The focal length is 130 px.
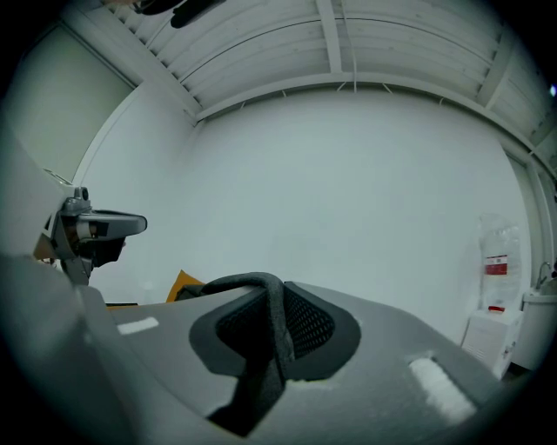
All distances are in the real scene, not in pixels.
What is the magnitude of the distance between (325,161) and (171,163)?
5.607 ft

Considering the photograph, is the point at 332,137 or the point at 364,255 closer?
the point at 364,255

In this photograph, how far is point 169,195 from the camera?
125.2 centimetres

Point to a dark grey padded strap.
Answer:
[279, 327]

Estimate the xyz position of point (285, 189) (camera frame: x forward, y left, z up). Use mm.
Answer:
(788, -40, 186)

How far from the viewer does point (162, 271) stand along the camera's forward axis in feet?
3.162

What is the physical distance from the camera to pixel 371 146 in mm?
680

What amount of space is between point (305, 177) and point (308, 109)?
73.4 cm

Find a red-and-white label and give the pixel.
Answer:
(496, 265)

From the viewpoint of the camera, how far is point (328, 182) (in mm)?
713

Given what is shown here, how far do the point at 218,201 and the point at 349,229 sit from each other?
0.890 meters

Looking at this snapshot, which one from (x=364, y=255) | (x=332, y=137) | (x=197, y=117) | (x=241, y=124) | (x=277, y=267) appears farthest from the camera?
(x=197, y=117)

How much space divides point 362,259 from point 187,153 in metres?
2.041

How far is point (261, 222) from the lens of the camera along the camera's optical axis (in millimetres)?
776

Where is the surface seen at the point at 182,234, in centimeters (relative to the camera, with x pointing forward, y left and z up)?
(98.7, 84.1, -12.9)

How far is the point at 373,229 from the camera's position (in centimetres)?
56.6

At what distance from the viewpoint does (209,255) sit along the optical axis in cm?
83.3

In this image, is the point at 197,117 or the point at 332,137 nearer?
the point at 332,137

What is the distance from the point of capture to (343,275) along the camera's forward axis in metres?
0.557
